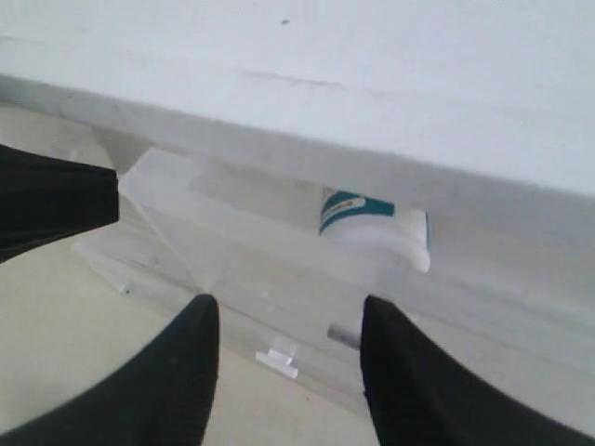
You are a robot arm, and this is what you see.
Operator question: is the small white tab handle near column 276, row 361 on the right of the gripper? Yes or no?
no
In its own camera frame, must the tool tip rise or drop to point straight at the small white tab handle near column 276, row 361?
down
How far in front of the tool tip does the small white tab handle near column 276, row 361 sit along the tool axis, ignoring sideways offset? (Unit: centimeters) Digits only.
14.8
